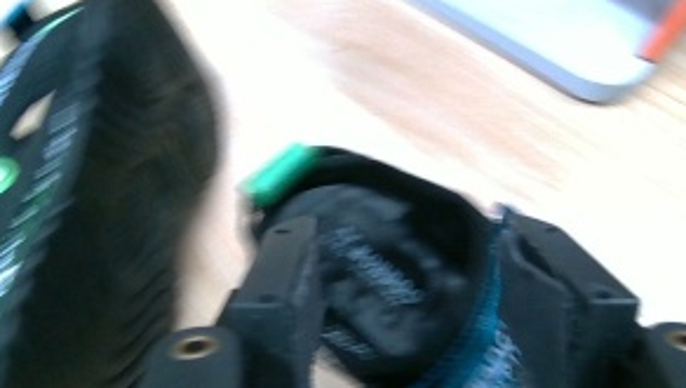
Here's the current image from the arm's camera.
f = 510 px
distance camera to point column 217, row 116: 25.0 centimeters
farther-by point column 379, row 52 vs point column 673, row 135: 3.9 centimeters
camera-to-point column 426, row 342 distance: 11.3 centimeters
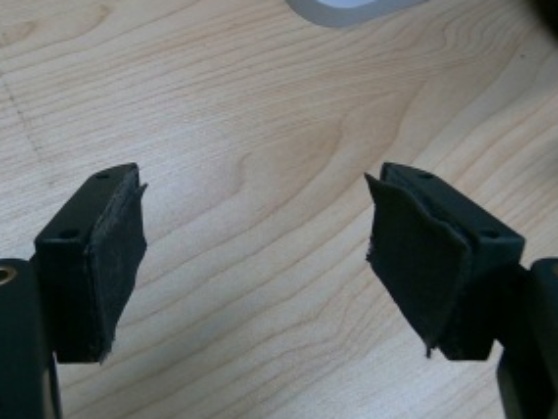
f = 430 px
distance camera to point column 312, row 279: 15.3 centimeters
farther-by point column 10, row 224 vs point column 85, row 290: 5.8 centimeters
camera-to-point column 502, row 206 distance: 19.6 centimeters
